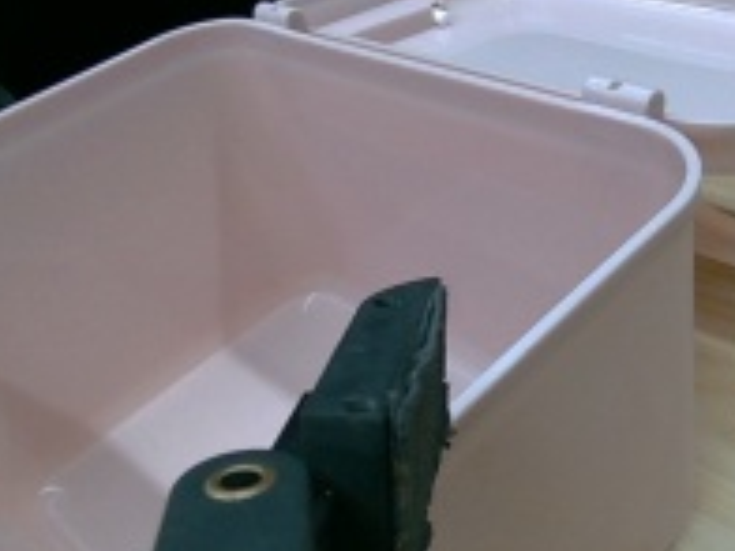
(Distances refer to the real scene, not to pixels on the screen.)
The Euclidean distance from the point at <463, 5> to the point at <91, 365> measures 22 centimetres.
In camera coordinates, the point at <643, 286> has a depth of 16 centimetres.
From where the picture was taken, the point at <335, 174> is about 31 centimetres away.
